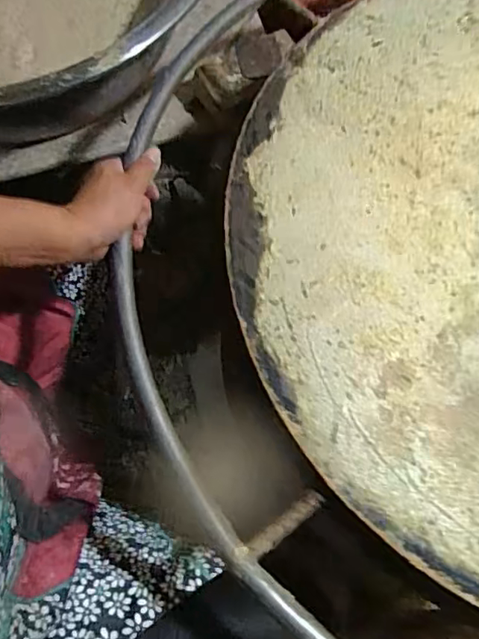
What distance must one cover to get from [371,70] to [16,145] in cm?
47.0

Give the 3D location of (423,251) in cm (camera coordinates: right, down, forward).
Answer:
(15.2, -5.8, 48.3)

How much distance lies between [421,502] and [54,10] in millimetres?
769

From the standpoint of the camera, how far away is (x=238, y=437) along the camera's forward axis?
1.200m

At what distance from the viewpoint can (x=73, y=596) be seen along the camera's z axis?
0.463 meters

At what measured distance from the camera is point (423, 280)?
47.5 centimetres

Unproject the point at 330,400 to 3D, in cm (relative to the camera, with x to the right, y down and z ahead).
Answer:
(6.8, 6.2, 43.6)

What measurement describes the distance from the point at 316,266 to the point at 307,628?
0.271 m

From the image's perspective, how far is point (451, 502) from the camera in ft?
1.381

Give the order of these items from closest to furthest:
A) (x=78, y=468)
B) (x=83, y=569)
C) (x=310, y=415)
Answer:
(x=310, y=415) → (x=83, y=569) → (x=78, y=468)

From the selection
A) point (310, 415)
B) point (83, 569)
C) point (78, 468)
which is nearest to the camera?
point (310, 415)

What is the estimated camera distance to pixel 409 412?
0.440 m

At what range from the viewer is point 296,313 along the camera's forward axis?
0.454 m

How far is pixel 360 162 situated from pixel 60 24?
50.5 cm

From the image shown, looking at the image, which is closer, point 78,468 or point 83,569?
point 83,569

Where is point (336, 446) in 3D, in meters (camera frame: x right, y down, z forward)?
(0.070, 0.095, 0.427)

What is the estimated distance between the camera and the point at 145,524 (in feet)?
1.850

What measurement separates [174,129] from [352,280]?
43.7 centimetres

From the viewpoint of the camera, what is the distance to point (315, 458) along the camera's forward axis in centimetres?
42.4

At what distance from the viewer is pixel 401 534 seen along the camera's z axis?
412 mm

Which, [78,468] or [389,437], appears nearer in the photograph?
[389,437]

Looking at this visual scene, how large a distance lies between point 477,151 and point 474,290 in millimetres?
138
